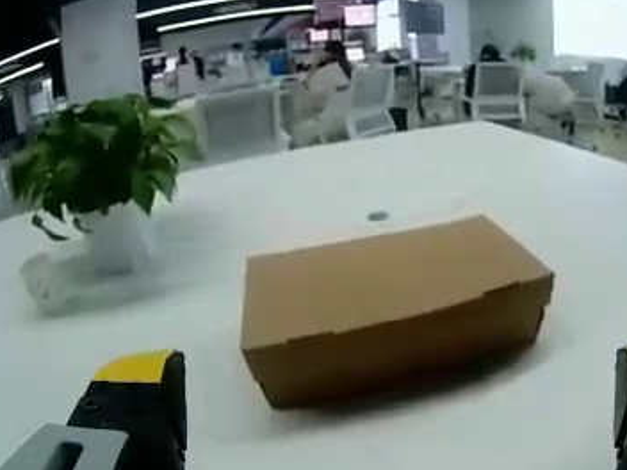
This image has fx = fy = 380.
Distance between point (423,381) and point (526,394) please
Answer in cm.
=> 10.4 centimetres
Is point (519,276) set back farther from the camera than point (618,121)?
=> no
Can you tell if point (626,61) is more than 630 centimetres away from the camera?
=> no
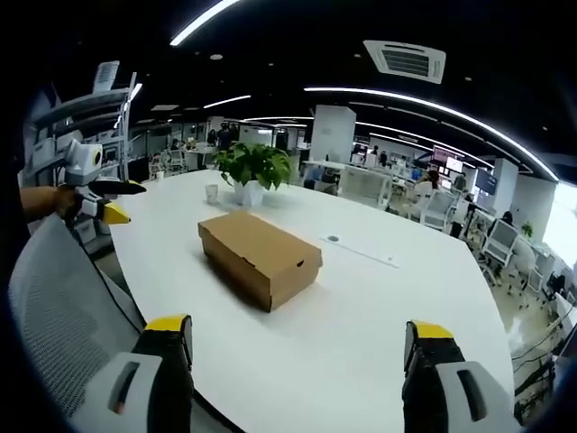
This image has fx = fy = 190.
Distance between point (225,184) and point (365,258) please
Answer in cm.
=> 106.7 centimetres
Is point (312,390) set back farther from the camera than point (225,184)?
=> no
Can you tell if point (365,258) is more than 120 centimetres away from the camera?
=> no
